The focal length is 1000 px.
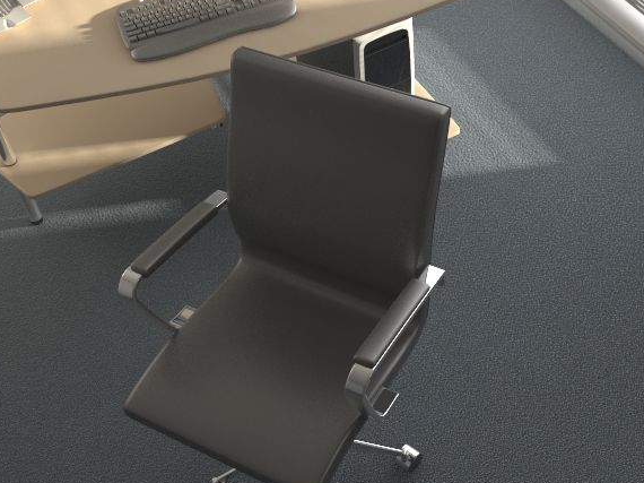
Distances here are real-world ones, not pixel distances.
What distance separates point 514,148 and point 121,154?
1274 mm

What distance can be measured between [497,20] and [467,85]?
0.37m

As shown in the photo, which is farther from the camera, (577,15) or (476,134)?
(577,15)

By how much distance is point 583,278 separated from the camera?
2.96 meters

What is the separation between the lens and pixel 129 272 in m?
2.10

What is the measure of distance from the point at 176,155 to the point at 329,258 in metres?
1.33

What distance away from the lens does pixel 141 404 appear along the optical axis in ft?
7.11

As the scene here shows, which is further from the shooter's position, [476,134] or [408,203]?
[476,134]

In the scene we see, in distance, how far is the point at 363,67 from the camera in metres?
2.95

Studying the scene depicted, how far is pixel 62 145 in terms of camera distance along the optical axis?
3105 millimetres

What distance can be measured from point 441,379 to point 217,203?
2.88 ft

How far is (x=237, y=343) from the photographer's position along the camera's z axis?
2.26 meters

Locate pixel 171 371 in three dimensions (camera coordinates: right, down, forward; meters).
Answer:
(-0.34, 0.29, 2.21)

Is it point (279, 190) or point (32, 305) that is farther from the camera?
point (32, 305)

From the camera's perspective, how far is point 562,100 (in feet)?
11.3

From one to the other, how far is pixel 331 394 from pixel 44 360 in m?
1.15

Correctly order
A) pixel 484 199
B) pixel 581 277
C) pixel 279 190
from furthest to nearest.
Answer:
pixel 484 199 > pixel 581 277 > pixel 279 190

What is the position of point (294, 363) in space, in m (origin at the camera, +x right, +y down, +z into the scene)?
(-0.06, 0.27, 2.21)

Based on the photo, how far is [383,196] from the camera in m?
2.08

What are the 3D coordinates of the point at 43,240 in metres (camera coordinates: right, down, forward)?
(-0.91, 0.00, 3.23)

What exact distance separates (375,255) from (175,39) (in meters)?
0.89

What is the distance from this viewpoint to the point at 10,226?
3284 millimetres

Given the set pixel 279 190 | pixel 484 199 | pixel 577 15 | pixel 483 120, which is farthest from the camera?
pixel 577 15
